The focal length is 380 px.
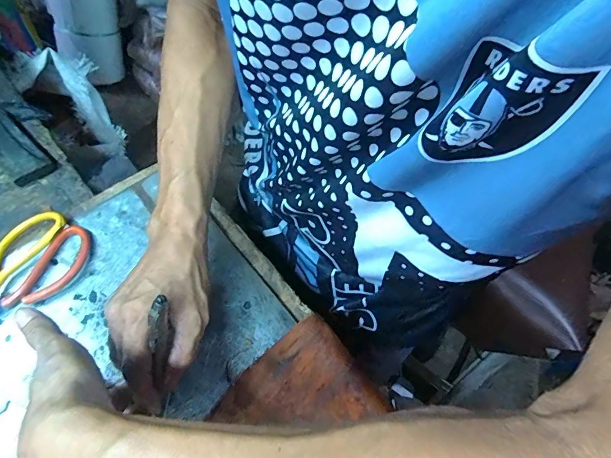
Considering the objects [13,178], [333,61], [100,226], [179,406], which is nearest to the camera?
[333,61]

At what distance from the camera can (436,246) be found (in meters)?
0.25

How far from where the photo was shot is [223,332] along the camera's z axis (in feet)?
1.19

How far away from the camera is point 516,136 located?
0.589 ft

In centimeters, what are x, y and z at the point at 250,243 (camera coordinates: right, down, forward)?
(-6.3, 1.6, 41.9)

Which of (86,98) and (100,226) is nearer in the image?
(100,226)

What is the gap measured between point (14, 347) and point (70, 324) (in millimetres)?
53

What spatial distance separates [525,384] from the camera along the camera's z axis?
3.287 ft

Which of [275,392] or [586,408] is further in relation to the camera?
[275,392]

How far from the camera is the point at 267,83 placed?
29.5cm

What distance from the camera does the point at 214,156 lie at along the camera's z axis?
343 mm

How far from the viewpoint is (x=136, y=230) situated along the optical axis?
1.338 feet

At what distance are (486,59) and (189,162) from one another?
23.6 centimetres

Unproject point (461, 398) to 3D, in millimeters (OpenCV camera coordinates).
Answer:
(433, 477, 1091)

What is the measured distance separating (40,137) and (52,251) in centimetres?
24.1

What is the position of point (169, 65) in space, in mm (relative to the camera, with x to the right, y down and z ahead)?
(-124, -149, 333)

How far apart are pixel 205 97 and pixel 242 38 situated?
3.62 inches

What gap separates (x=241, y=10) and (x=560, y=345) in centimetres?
85.3

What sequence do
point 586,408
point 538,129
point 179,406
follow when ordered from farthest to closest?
point 179,406, point 538,129, point 586,408

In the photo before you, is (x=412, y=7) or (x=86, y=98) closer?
(x=412, y=7)

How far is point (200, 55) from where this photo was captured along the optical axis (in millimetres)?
331

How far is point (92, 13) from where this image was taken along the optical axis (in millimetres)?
1679

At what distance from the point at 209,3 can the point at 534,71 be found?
0.28 m
